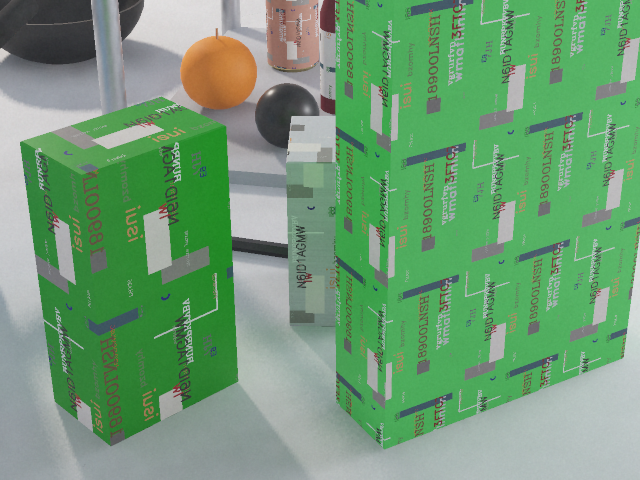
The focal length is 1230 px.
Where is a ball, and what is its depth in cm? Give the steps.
Location: (281, 111)
Opposite edges: (261, 135), (306, 89)
Size in the image = sqrt((306 - 261)**2 + (135 - 89)**2) = 64 px
Real size ~ 5.6 cm
Distance from the camera = focal length * real size / size in the image = 1230 * 5.6 / 64 = 107.6 cm
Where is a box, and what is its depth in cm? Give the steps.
Location: (134, 263)
Opposite edges: (119, 110), (161, 420)
Size in the image = sqrt((161 - 119)**2 + (420 - 110)**2) = 313 px
Real size ~ 19.1 cm
Distance from the camera = focal length * real size / size in the image = 1230 * 19.1 / 313 = 75.1 cm
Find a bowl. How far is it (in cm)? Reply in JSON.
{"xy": [65, 36], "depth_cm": 125.0}
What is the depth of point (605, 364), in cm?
80.8
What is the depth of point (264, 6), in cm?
148.3
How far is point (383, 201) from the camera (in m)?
0.659
